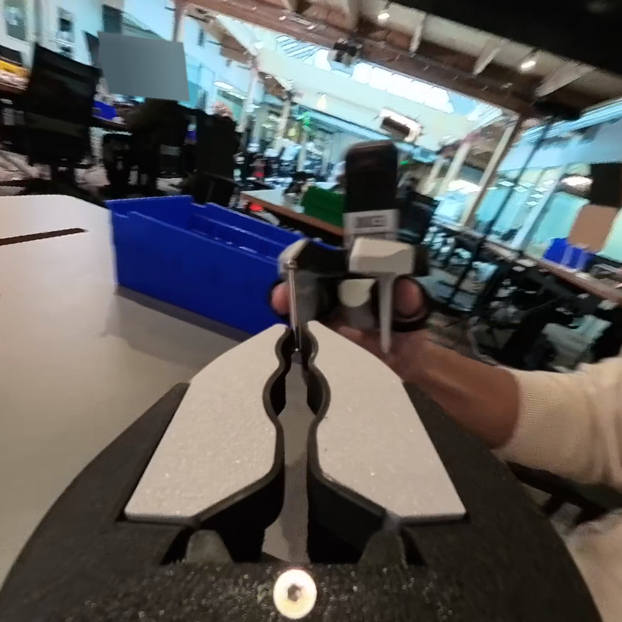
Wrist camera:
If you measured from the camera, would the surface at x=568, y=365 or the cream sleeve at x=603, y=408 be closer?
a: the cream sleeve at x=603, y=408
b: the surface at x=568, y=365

a: the cream sleeve at x=603, y=408

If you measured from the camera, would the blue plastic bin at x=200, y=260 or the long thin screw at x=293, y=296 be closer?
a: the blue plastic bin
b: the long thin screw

b: the long thin screw

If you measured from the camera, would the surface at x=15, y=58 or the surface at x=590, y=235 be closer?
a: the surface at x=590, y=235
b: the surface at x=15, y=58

a: the surface at x=590, y=235

